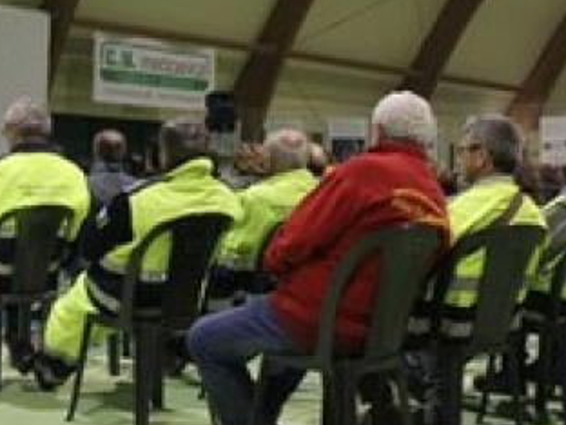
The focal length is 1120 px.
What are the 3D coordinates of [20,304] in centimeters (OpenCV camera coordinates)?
(-109, 38, 477)

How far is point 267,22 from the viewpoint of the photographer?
15.7 meters

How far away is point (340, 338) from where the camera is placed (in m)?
3.28

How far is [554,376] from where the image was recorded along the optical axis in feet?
16.3

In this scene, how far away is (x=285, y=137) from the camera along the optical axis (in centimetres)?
501

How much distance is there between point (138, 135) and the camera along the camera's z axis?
15.4m

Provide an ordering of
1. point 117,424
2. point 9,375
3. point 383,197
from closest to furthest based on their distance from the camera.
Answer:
point 383,197 < point 117,424 < point 9,375

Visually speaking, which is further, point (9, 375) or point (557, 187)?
point (557, 187)

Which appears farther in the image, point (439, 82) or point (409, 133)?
point (439, 82)

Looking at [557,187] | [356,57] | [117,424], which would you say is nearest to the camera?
[117,424]

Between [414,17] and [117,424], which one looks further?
[414,17]

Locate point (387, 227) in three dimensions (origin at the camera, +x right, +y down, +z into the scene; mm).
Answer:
(294, 43, 3172)

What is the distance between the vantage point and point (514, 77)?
19724mm

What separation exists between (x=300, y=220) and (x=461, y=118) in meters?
16.3

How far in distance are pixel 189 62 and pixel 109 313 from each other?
10961 millimetres

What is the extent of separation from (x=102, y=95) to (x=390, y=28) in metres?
5.34

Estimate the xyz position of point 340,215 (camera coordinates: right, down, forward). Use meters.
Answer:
(0.16, 0.01, 3.20)

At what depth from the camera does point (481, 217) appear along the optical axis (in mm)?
3651

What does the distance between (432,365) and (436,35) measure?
14.0 m

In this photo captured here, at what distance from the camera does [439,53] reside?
17.7 metres

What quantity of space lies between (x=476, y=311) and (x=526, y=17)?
16.0 metres

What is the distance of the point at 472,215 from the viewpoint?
144 inches

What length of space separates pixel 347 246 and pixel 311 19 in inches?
526
